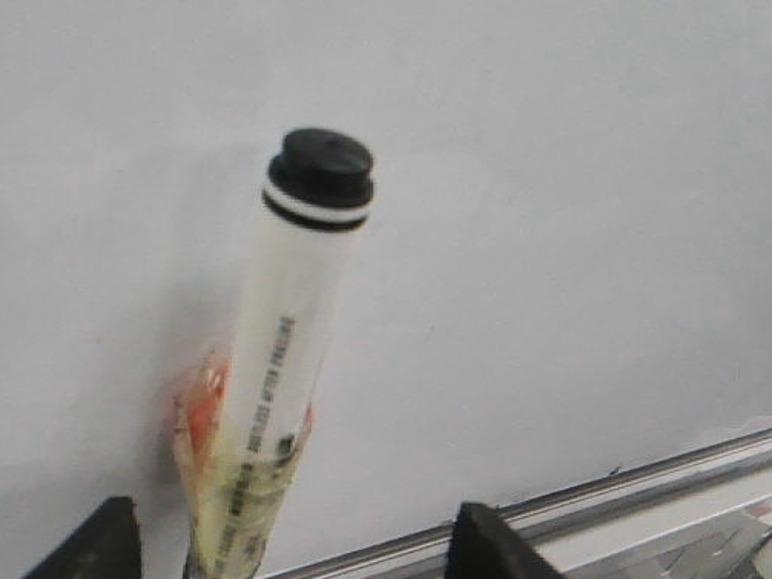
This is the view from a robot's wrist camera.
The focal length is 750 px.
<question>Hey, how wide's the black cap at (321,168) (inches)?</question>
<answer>roughly 0.5 inches</answer>
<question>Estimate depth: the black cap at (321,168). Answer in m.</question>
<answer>roughly 0.101 metres</answer>
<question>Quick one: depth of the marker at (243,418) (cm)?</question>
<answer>roughly 12.8 centimetres</answer>
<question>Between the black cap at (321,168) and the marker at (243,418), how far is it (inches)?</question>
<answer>roughly 1.9 inches</answer>
